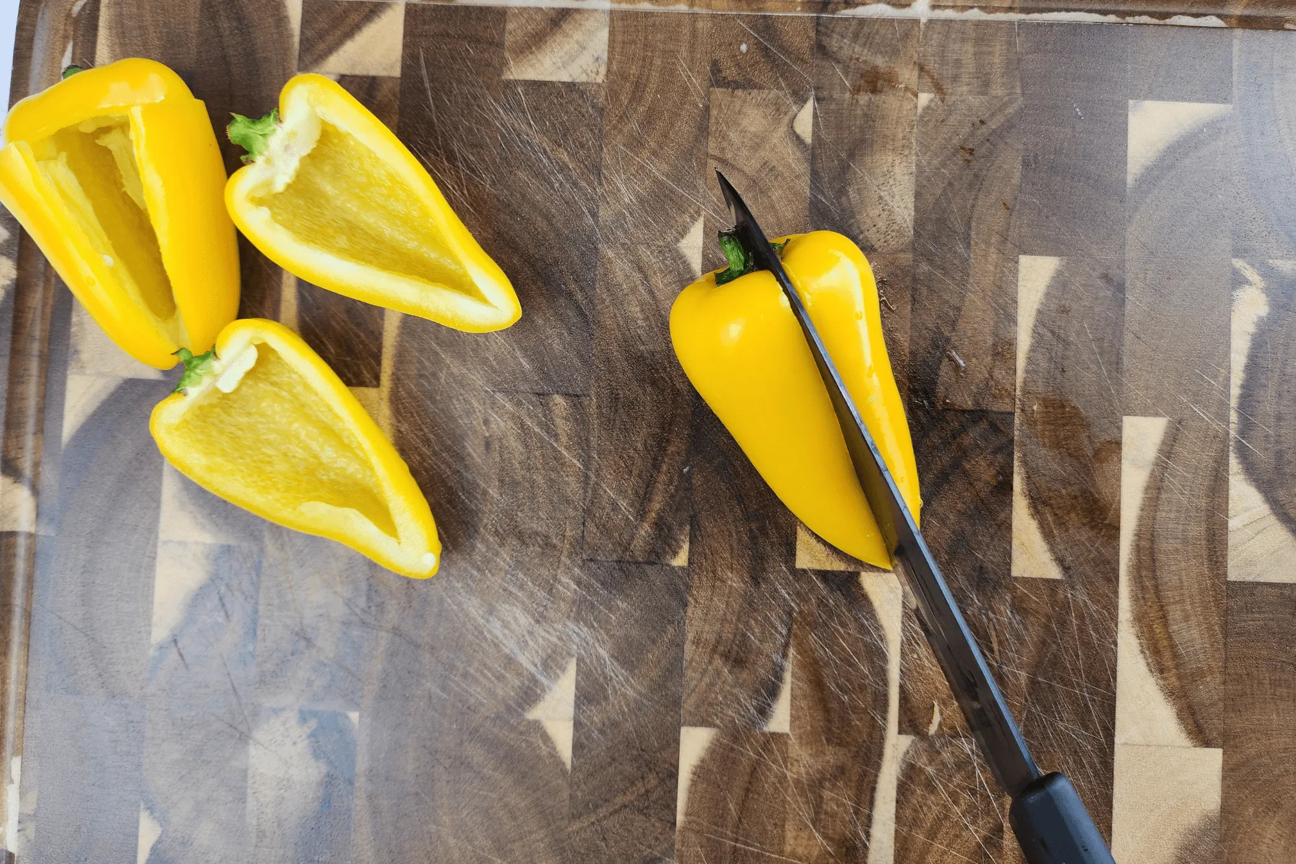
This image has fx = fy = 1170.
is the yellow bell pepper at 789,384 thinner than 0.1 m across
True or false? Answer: True
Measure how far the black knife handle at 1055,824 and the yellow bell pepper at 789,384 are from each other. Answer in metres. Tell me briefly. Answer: I'd say 0.141 m.
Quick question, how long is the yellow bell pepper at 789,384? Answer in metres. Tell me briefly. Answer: I make the yellow bell pepper at 789,384 about 0.109 m.
